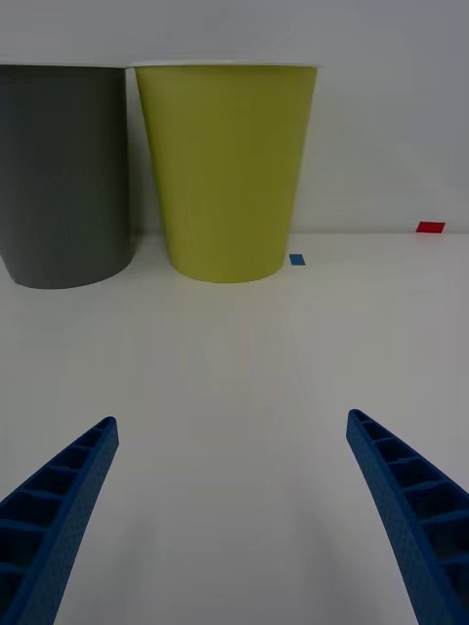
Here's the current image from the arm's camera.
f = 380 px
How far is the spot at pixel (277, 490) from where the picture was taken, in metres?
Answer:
0.235 metres
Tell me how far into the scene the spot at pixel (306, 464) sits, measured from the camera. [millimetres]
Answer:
251 millimetres
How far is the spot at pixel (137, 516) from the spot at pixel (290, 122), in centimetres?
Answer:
36.9 centimetres
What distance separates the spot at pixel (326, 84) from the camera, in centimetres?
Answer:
51.1 centimetres
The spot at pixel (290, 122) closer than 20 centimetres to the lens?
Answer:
nope
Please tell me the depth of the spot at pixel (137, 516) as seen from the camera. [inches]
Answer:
8.7 inches
